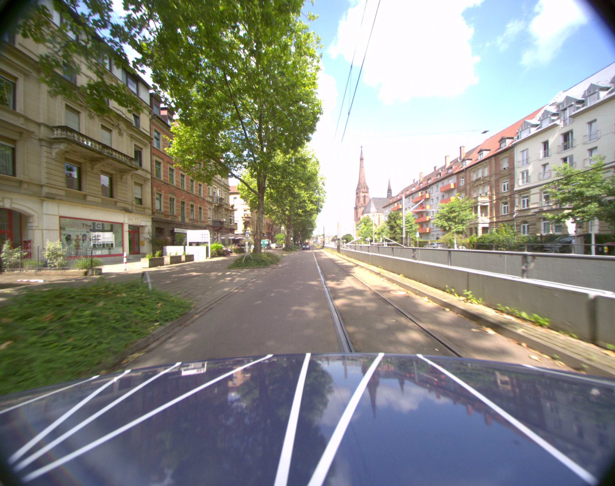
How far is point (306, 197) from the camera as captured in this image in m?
37.8

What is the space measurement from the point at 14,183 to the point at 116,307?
15.8m

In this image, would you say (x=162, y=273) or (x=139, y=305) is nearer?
(x=139, y=305)

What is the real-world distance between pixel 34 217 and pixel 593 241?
4235 centimetres

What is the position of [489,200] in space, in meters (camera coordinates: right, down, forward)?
(30.03, -7.45, 35.81)

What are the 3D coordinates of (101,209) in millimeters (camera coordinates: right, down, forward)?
(-15719, -2715, 16350)

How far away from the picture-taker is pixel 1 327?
2.79 metres

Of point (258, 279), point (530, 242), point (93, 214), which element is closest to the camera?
point (258, 279)

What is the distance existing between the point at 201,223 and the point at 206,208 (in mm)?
2786

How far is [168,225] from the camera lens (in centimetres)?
2466

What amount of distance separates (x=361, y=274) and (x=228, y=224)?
1452 inches

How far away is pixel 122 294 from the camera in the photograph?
4434mm

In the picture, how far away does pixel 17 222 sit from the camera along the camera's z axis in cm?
1267

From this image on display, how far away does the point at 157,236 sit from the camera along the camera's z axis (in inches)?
850

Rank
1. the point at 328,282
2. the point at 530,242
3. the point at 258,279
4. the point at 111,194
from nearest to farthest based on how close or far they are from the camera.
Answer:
the point at 328,282, the point at 258,279, the point at 111,194, the point at 530,242

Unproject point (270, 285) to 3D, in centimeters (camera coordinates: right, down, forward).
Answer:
(-152, 161, 865)

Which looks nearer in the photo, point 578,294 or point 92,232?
point 578,294

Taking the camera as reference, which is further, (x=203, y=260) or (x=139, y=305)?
(x=203, y=260)

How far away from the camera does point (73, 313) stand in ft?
11.0

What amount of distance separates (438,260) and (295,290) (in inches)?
665

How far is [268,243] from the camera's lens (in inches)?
2277

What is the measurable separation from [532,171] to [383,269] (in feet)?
114

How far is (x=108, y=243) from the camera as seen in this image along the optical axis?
18182 millimetres
